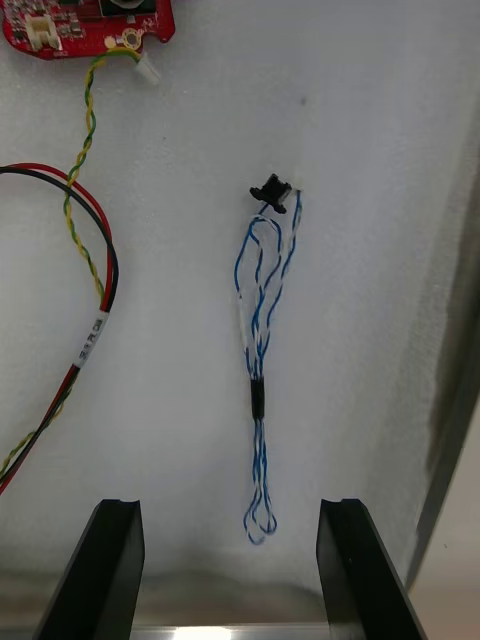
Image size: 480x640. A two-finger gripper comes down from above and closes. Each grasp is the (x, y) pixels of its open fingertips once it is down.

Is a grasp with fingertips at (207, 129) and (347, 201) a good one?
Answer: No

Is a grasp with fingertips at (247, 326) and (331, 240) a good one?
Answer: No

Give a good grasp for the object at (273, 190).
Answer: [[246, 231], [294, 155]]

